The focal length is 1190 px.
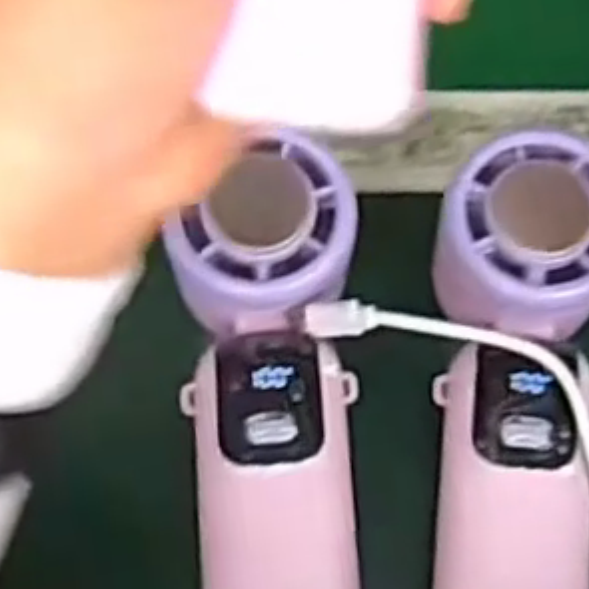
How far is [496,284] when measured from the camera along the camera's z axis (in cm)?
34.1

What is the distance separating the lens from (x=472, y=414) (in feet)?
1.10

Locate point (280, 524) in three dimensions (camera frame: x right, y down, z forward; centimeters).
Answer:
(-0.4, 6.3, 33.1)

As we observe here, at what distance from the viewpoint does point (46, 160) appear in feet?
0.69

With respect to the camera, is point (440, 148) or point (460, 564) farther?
point (440, 148)

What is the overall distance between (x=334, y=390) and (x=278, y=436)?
0.02 m

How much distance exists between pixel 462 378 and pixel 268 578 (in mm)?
78

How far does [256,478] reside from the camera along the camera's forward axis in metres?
0.33

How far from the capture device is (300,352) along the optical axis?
342 mm

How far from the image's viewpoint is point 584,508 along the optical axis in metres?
0.33

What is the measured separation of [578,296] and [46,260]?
0.17 m

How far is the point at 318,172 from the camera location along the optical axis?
35.0 centimetres

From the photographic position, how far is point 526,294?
0.34 meters

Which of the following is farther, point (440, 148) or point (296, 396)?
point (440, 148)

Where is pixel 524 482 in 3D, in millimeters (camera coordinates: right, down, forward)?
(64, 52, 331)

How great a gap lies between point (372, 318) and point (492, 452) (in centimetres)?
5.0

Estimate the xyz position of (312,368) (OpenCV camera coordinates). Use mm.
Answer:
(5, 21, 342)

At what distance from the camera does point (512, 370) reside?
13.39 inches

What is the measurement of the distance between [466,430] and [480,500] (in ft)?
0.06

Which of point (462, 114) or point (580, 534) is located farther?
point (462, 114)

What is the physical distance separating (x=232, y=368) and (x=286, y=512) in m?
0.04
